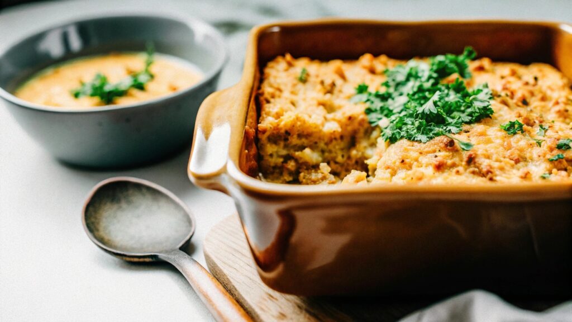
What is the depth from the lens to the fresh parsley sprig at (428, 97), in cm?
50.6
